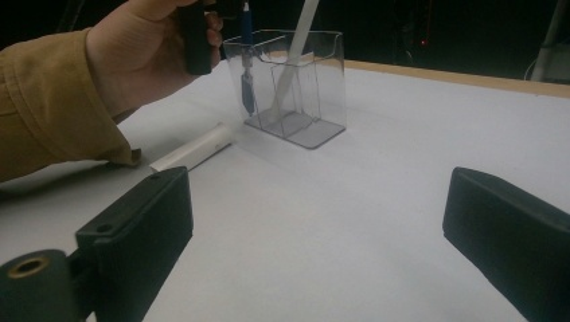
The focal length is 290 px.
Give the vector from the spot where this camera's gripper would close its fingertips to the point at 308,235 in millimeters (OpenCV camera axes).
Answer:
(7, 46, 91)

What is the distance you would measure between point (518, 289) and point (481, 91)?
0.36 m

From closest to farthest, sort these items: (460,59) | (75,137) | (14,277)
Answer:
(14,277), (75,137), (460,59)

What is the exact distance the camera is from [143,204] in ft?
0.22

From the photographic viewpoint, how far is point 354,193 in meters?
0.23

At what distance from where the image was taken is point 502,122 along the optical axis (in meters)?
0.29

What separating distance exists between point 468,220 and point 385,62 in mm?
1733

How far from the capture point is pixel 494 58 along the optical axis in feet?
4.96

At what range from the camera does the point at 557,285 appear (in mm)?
61

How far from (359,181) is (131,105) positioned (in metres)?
0.24

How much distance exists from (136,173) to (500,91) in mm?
429

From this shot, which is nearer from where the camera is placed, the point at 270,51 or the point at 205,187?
the point at 205,187

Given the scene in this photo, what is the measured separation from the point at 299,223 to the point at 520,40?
5.597 ft

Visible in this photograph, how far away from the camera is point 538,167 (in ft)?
0.74

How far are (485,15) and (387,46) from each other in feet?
1.61

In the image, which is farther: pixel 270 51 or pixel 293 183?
pixel 270 51

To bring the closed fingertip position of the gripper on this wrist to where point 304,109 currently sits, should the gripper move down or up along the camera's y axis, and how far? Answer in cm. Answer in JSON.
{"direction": "up", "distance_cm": 5.5}

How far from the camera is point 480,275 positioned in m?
0.16

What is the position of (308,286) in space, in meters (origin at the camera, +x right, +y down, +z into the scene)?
(0.014, 0.074, 0.171)

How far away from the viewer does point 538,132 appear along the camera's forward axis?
0.27 m

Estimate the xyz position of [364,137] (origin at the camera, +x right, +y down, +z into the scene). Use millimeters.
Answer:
(83, -24, 304)

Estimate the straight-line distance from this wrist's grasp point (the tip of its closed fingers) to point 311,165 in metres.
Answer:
0.16

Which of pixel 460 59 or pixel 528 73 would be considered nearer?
pixel 528 73

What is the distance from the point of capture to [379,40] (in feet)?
5.18

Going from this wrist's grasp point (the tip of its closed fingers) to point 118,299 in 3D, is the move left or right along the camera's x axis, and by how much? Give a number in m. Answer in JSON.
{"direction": "left", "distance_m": 0.043}

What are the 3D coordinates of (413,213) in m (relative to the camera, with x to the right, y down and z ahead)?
(0.090, 0.038, 0.205)

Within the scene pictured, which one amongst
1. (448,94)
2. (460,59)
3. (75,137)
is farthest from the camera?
(460,59)
